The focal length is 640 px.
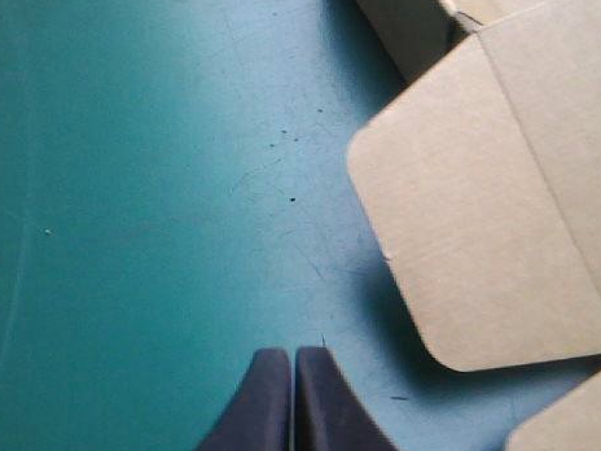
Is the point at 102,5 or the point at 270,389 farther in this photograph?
the point at 102,5

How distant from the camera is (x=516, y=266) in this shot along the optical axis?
0.986 ft

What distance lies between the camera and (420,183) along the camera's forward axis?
1.000 ft

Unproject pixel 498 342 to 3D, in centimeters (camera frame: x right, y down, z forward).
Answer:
(9.2, 5.5, 30.1)

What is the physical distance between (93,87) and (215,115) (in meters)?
0.093

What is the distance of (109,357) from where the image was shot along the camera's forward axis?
365 mm

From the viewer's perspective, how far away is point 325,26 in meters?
0.464

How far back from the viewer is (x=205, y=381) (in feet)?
1.166

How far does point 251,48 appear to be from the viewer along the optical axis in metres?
0.459

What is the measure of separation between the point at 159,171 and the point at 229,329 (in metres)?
0.120

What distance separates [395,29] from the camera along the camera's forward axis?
1.345 ft

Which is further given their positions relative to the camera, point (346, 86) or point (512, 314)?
point (346, 86)

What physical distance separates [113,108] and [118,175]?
0.056 m

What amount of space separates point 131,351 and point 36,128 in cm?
17.9

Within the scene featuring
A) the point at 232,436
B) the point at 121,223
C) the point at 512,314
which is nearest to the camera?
the point at 232,436

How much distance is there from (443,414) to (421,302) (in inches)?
2.97

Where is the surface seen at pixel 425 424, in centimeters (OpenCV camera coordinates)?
(6.5, 10.4, 33.8)

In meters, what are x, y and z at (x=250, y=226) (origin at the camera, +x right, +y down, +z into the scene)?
(-0.031, 0.000, 0.397)

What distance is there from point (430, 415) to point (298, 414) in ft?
0.852

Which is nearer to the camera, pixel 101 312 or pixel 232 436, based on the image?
pixel 232 436

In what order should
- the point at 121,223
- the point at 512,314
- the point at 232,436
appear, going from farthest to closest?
the point at 121,223 → the point at 512,314 → the point at 232,436

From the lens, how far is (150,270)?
388 millimetres

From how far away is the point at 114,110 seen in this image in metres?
0.443
